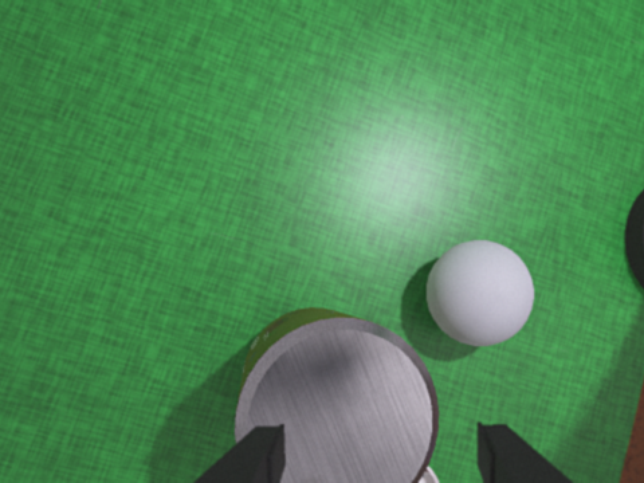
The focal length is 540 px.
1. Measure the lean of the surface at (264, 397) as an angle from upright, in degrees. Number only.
90
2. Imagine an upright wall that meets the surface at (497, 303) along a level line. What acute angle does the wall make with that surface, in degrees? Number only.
78
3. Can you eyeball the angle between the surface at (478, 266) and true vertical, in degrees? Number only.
53
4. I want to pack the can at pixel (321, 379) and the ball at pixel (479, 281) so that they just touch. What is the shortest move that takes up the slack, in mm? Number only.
33
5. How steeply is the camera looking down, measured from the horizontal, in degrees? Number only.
82
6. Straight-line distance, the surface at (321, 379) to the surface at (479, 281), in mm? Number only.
107
